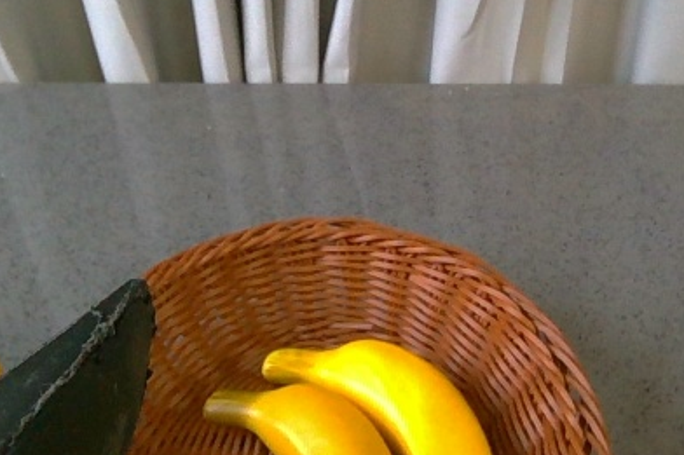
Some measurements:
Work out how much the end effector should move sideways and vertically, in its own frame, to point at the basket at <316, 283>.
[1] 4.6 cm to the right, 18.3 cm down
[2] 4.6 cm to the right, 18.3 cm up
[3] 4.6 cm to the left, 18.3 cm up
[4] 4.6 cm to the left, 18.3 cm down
4
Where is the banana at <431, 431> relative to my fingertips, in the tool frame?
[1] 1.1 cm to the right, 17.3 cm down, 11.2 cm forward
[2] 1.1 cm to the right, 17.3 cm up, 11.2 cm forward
1
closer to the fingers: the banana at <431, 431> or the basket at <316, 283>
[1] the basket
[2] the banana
2
